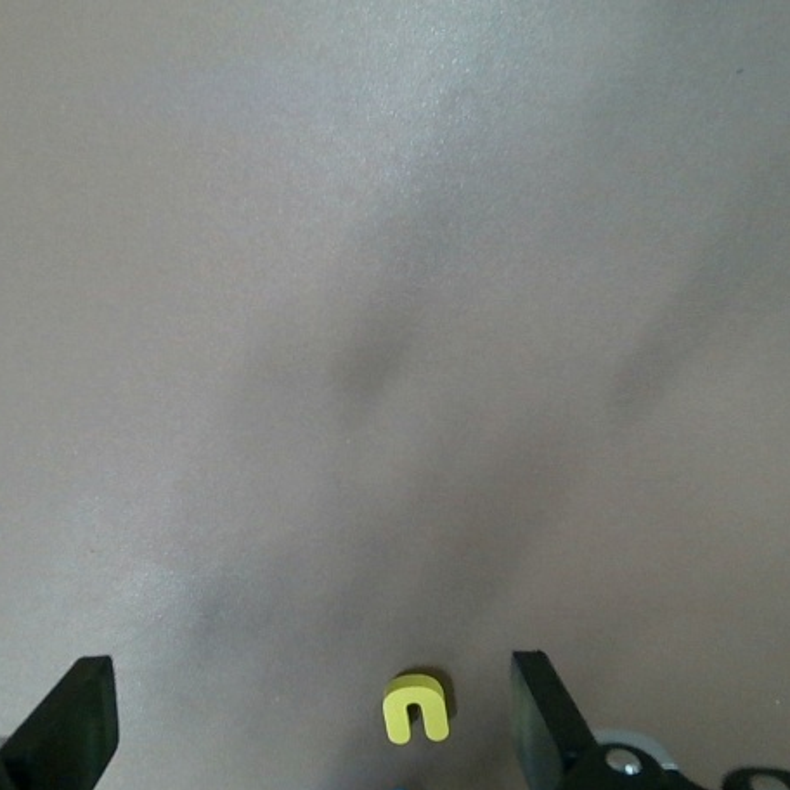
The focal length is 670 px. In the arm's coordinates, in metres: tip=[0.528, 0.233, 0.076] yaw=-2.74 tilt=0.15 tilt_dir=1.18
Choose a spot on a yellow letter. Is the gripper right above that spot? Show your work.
Yellow letter: at (414, 688)
Where the gripper would land: (351, 533)
Error right in the image ~ 0.023 m
Error up in the image ~ -0.058 m
Image right, in the arm's axes = (cos(yaw), sin(yaw)) = (cos(-2.74), sin(-2.74)) = (-0.920, -0.391)
Image up, in the arm's axes = (-sin(yaw), cos(yaw)) = (0.391, -0.920)
Move = error right * image right + error up * image up = 0.023 * (-0.920, -0.391) + (-0.058) * (0.391, -0.920) = (-0.044, 0.044) m
New position = tip + move = (0.528, 0.233) + (-0.044, 0.044) = (0.484, 0.277) m
Distance to move = sqrt((-0.044)**2 + 0.044**2) = 0.062 m
Lined up (within 0.02 m)? 0.062 >= 0.02, so no
